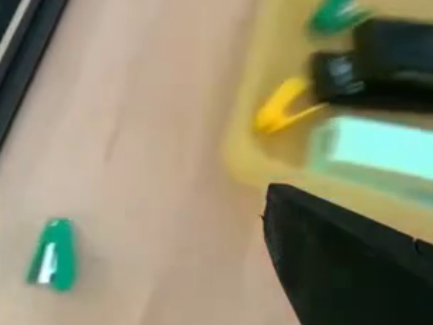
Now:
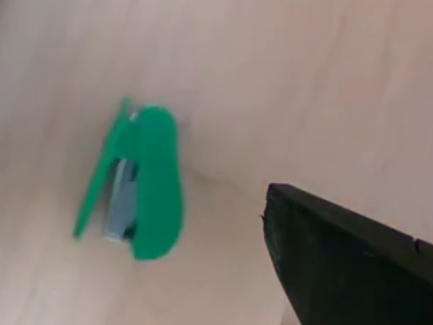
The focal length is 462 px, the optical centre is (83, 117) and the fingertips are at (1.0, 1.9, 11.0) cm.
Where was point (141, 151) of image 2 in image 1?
[57, 239]
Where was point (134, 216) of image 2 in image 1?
[54, 270]
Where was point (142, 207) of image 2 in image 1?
[58, 266]
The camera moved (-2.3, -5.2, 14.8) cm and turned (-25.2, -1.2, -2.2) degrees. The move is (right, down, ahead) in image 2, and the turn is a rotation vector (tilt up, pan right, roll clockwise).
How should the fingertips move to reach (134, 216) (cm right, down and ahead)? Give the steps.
In image 1: (54, 270)
Lens distortion: small
With the camera's turn undone = (54, 270) rotated by (25.2, 1.2, 2.2) degrees = (63, 60)
Shift in y = 60 - 216 = -156 px
Pixels from centre = 60 - 117 = -57 px
Depth = (focal length * move down - pixels from centre * move ahead) / shift = (462 * (-5.2) - (-57) * 14.8) / (-156) = (-2402.4 - (-843.6)) / (-156) = -1558.8 / (-156) = 10.0 cm
Right of the camera = (x - centre x) * depth / focal length = (134 - 83) * 10.0 / 462 = 1.1 cm
Down from the camera = (y - centre y) * depth / focal length = (216 - 117) * 10.0 / 462 = 2.1 cm
From the fingertips = (right, down, depth) - fingertips = (1.1, 2.1, 10.0) - (1.0, 1.9, 11.0) = (0.1, 0.2, -1.0) cm
Would the fingertips close on that exact spot? yes
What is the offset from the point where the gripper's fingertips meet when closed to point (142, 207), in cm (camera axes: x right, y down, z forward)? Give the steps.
In image 1: (58, 266)
Lens distortion: small
With the camera's turn undone = (58, 266) rotated by (25.2, 1.2, 2.2) degrees = (67, 57)
Shift in y = 57 - 207 = -150 px
Pixels from centre = 57 - 117 = -60 px
Depth = (focal length * move down - pixels from centre * move ahead) / shift = (462 * (-5.2) - (-60) * 14.8) / (-150) = (-2402.4 - (-888)) / (-150) = -1514.4 / (-150) = 10.1 cm
Right of the camera = (x - centre x) * depth / focal length = (142 - 83) * 10.1 / 462 = 1.3 cm
Down from the camera = (y - centre y) * depth / focal length = (207 - 117) * 10.1 / 462 = 2.0 cm
From the fingertips = (right, down, depth) - fingertips = (1.3, 2.0, 10.1) - (1.0, 1.9, 11.0) = (0.3, 0.1, -0.9) cm
Would the fingertips close on that exact spot? yes
